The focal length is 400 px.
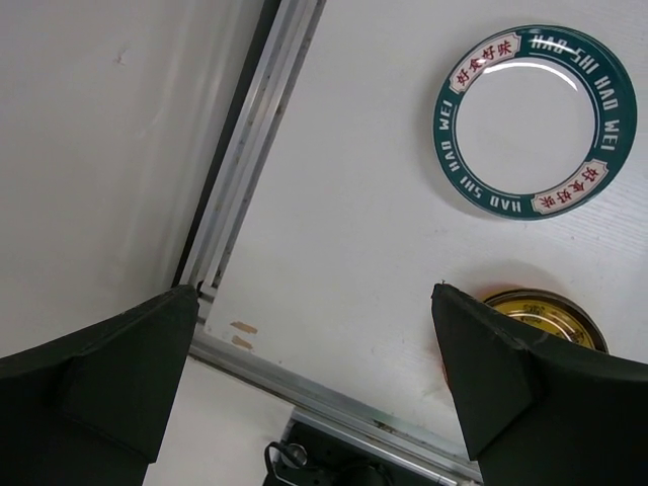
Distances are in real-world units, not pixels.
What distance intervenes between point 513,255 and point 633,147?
15.4cm

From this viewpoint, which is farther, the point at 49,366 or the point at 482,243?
the point at 482,243

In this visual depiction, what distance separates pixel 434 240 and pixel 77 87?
43.6 cm

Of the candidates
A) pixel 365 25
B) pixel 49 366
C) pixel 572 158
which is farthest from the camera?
pixel 365 25

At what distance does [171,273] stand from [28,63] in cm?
29.1

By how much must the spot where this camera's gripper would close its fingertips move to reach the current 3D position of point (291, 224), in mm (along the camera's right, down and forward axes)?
(-33, -43, 284)

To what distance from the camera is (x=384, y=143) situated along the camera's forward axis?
0.414m

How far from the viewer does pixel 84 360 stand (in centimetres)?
8.2

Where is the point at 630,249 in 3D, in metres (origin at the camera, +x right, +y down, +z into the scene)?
(0.306, 0.001, 0.396)

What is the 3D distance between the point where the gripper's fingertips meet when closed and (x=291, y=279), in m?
0.293

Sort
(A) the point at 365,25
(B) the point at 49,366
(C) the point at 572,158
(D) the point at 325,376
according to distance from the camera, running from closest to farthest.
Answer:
(B) the point at 49,366 < (C) the point at 572,158 < (A) the point at 365,25 < (D) the point at 325,376

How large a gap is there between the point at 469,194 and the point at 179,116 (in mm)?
319

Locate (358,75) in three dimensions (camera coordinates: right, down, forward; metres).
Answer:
(0.033, -0.180, 0.411)

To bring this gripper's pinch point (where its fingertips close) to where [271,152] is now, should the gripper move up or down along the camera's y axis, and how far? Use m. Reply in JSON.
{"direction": "up", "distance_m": 0.121}

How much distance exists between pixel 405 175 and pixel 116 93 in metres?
0.334

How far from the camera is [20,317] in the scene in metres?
0.489

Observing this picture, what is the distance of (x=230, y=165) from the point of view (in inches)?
17.77

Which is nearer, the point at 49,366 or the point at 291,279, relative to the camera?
the point at 49,366

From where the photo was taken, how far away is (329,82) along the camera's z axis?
41.5 cm

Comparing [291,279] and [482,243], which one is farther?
[291,279]

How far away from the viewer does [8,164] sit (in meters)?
0.469

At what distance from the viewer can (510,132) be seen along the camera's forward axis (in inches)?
15.26

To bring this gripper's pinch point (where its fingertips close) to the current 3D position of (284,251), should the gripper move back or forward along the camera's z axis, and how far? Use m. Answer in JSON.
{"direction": "forward", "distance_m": 0.288}

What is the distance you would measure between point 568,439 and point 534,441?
1.2 cm

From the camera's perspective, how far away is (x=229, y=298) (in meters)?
0.450

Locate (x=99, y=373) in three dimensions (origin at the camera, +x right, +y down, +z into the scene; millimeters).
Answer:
(-51, 28, 88)

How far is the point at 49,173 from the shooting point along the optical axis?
1.512 feet
